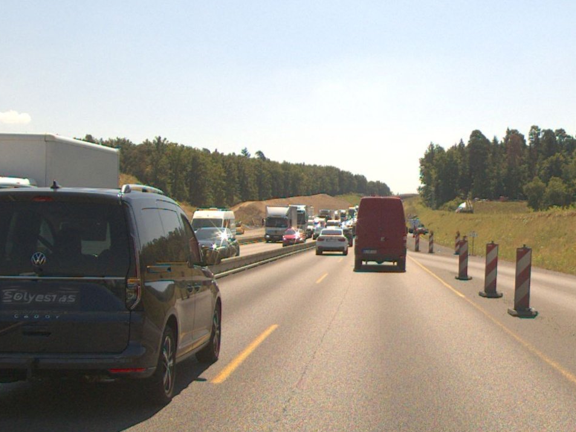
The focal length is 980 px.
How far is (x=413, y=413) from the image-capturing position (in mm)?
8024

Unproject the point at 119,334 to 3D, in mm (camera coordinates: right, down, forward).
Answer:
(-1177, 800, 7065)

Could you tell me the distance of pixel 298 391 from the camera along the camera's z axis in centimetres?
916

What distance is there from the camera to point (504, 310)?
18.3 metres

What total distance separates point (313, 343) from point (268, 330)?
5.78ft

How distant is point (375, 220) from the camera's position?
35.4 metres

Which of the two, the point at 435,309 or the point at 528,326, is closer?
the point at 528,326

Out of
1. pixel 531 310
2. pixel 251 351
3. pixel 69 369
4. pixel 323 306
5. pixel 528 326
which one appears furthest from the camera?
pixel 323 306

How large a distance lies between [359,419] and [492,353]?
4.64 m

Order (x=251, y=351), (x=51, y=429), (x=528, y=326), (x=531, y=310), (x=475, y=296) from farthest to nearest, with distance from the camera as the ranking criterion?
(x=475, y=296), (x=531, y=310), (x=528, y=326), (x=251, y=351), (x=51, y=429)

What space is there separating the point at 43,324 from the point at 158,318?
1.19 m

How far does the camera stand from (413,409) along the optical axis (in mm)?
8131

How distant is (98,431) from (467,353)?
5780 mm

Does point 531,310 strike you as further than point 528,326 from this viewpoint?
Yes

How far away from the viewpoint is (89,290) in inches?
280

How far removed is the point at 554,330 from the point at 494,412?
23.1 feet

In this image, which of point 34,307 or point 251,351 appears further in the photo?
point 251,351

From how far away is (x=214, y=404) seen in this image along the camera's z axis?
27.7 ft

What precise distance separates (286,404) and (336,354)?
3444 mm

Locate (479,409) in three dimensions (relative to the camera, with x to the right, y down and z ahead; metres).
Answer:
(1.60, 1.55, 8.05)

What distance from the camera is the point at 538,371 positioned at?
34.0 feet

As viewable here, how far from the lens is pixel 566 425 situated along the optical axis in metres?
7.42

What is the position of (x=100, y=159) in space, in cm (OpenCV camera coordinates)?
(-366, -106, 1976)
